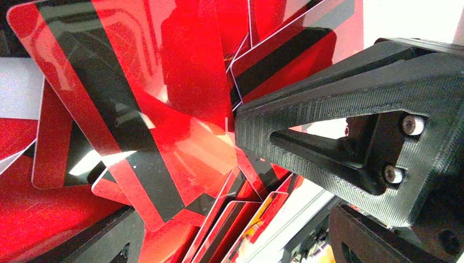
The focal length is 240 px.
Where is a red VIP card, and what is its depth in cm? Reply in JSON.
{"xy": [149, 120], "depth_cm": 8.0}
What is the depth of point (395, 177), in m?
0.088
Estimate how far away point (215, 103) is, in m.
0.096
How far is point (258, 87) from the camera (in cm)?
11.1
